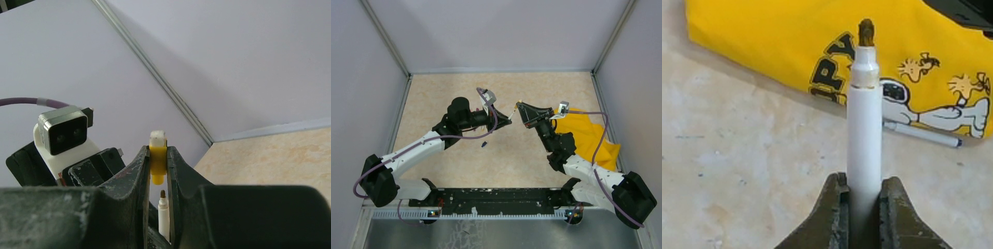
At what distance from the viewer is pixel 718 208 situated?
1.350ft

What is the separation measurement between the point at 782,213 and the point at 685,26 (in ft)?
0.733

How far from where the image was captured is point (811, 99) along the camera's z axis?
0.490 m

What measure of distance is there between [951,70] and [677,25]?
27.9 cm

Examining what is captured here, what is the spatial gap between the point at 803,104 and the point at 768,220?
12.6 cm

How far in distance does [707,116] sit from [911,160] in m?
0.197

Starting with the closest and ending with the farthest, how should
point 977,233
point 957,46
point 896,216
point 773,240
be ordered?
1. point 896,216
2. point 773,240
3. point 977,233
4. point 957,46

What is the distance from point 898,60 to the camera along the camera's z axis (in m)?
0.466

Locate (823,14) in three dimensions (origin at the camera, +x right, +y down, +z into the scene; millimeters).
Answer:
(-3, -109, 485)

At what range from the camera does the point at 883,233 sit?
4.47 inches

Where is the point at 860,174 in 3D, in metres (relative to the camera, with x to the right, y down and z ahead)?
(0.008, 0.013, 0.124)

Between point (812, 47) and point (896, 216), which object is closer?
point (896, 216)

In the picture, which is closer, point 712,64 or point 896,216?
point 896,216

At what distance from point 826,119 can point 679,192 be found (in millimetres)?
152

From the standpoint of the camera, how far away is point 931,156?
1.578ft

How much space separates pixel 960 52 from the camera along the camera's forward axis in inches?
18.55

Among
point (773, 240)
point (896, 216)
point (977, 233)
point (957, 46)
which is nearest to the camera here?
point (896, 216)

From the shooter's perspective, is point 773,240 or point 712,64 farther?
point 712,64

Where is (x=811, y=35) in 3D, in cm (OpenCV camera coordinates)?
(-1.5, -8.4, 46.8)

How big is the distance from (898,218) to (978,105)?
1.227 ft

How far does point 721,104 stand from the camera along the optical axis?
0.467m

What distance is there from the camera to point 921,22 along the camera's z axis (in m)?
0.491

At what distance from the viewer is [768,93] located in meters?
0.485
